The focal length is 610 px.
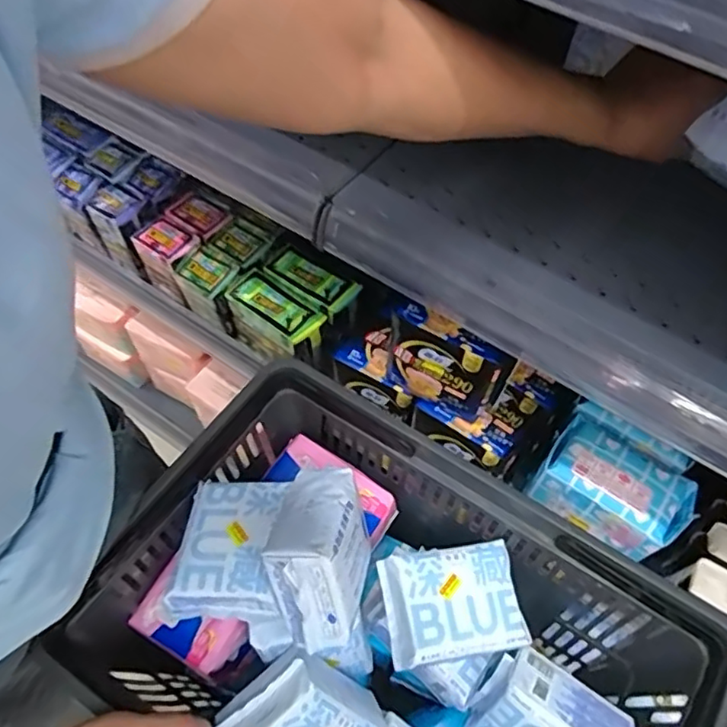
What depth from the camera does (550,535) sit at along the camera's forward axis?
51.8cm

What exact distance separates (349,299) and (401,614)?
388mm

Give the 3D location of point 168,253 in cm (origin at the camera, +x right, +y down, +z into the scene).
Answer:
(-24.6, -13.9, 78.8)

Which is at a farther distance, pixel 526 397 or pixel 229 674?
pixel 526 397

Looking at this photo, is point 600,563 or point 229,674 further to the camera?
point 229,674

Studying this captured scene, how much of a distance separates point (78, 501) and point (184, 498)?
14.9 cm

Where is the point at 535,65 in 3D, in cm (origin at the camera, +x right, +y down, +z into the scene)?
(11.3, -19.4, 40.6)

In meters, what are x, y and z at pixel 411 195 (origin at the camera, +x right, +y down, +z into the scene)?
(0.041, -0.141, 0.519)

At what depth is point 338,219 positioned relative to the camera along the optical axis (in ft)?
1.679

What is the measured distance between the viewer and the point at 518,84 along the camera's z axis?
390 millimetres

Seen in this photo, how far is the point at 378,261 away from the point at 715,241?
0.281 m

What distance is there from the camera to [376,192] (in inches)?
20.54

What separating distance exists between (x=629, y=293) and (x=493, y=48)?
20.5 cm

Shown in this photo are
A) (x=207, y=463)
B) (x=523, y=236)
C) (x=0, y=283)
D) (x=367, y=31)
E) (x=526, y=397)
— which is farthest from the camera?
(x=526, y=397)

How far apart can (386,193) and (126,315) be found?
65.9 cm

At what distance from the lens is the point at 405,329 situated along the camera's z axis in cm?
59.3

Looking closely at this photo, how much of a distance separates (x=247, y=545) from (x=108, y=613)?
13.5 cm

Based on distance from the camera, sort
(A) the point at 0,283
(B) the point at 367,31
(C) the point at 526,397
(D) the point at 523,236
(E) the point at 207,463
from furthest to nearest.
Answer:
(C) the point at 526,397
(E) the point at 207,463
(D) the point at 523,236
(B) the point at 367,31
(A) the point at 0,283

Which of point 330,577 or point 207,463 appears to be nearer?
point 330,577

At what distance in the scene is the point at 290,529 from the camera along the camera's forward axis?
0.454 m

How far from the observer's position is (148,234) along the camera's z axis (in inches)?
31.35

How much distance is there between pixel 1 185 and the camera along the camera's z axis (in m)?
0.231

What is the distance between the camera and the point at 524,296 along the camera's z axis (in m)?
0.460
